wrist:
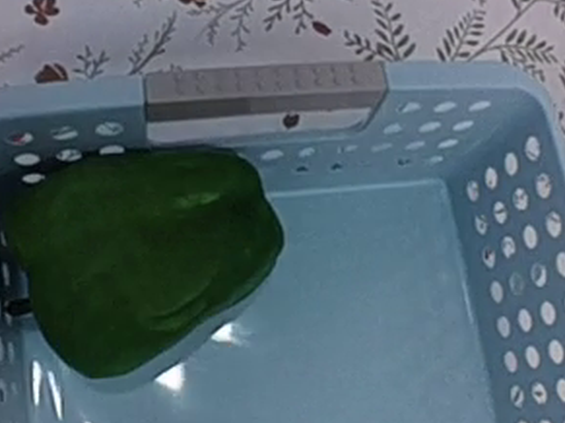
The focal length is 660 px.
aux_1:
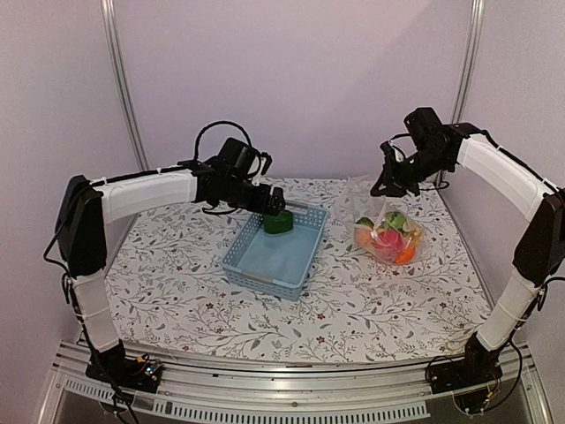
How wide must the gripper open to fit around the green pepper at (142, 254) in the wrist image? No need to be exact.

0.09 m.

